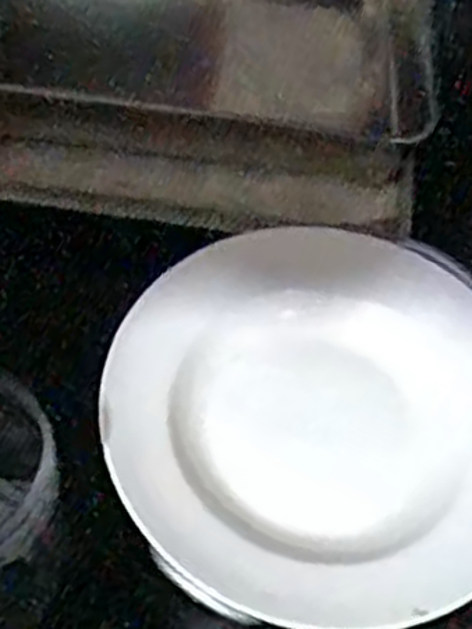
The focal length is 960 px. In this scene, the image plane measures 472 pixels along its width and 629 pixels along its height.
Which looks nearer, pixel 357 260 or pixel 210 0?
pixel 357 260

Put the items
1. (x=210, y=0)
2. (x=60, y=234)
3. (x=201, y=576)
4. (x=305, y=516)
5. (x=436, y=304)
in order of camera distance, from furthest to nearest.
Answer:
1. (x=210, y=0)
2. (x=60, y=234)
3. (x=436, y=304)
4. (x=305, y=516)
5. (x=201, y=576)

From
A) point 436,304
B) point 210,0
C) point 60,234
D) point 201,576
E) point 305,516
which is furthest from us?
point 210,0

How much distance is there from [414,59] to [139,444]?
0.516 meters

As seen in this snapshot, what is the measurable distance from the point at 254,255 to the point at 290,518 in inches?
5.82

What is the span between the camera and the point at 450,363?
0.513m

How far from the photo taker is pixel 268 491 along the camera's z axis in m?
0.477

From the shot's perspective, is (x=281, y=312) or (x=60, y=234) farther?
(x=60, y=234)

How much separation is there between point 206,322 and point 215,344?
0.54 inches

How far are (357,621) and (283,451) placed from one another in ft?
0.338

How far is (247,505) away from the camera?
468 millimetres

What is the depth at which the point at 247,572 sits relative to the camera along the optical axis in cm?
42.8

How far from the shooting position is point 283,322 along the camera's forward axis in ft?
1.728

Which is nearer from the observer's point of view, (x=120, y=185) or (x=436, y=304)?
(x=436, y=304)

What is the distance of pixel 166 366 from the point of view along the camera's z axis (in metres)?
0.504

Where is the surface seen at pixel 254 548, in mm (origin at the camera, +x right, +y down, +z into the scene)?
(8, 106, 443)

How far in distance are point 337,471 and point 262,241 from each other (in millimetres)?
133

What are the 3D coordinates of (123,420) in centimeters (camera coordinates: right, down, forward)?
(-5.6, 5.2, 47.5)

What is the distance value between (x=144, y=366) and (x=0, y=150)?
235 mm

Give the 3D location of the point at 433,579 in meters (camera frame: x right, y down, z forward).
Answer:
(0.086, 0.115, 0.429)

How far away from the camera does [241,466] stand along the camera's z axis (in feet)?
1.589

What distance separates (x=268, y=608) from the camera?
41.5cm

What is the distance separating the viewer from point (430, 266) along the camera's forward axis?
531 mm
